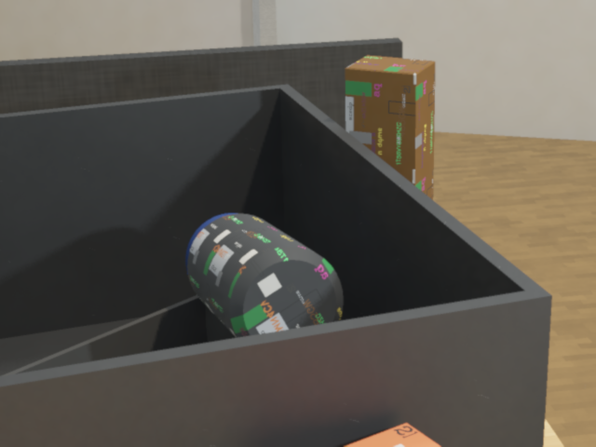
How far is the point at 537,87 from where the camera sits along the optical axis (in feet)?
12.449

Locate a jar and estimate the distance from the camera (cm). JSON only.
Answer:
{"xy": [260, 277], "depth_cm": 63.2}

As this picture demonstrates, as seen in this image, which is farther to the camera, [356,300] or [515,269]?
[356,300]

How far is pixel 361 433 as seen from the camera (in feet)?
1.705

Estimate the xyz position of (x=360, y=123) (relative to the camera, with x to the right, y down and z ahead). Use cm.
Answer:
(4.1, -6.6, 78.1)

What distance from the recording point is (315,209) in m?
0.827

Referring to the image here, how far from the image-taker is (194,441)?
19.50 inches

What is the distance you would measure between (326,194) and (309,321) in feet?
0.556

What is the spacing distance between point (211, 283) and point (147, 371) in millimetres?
202

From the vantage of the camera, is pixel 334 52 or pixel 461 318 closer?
pixel 461 318

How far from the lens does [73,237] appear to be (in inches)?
33.98

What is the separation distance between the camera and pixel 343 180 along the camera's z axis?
0.759m

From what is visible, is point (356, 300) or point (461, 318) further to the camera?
point (356, 300)

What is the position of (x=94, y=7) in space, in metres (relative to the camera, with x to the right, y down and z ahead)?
(-0.709, -0.752, 4.133)

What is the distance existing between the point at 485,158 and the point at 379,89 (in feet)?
9.671

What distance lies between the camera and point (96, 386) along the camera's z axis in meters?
0.473

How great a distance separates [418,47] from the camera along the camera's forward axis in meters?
3.859

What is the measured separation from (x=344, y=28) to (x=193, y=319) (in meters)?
3.210
